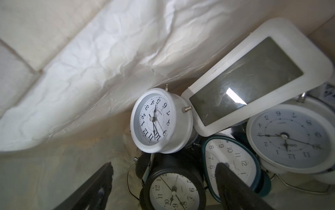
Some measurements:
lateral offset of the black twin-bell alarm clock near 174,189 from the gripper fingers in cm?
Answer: right: 1.3 centimetres
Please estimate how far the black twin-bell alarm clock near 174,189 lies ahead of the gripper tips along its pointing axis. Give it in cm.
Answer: approx. 3.3 centimetres
